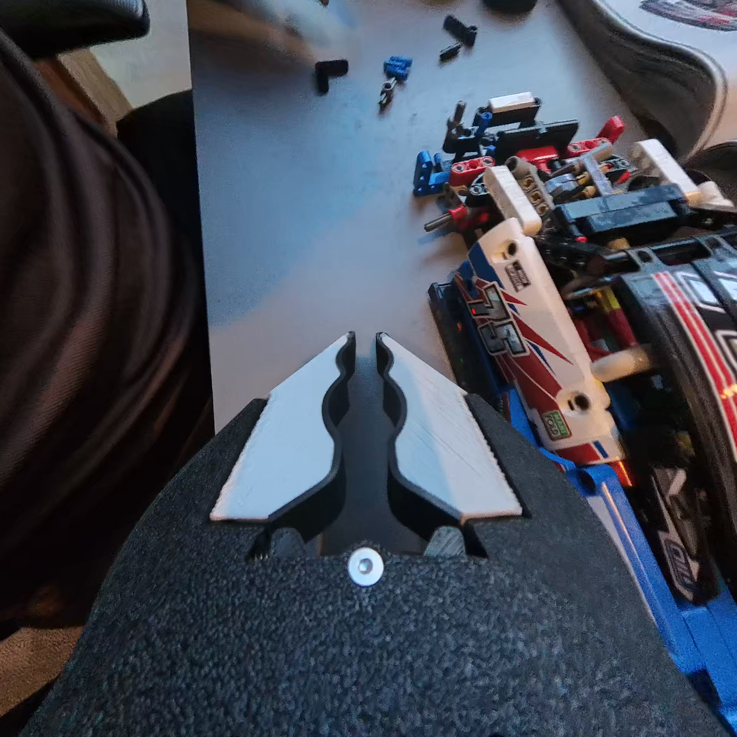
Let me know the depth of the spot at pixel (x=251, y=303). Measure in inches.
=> 6.7 inches
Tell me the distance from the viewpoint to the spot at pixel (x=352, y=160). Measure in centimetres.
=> 19.8 centimetres
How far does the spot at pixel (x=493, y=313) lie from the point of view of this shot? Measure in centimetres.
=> 13.3 centimetres
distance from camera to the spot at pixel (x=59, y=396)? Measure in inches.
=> 6.2 inches
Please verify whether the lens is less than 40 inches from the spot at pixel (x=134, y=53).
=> no
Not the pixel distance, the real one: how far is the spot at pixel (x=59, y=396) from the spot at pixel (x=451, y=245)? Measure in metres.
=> 0.225 metres
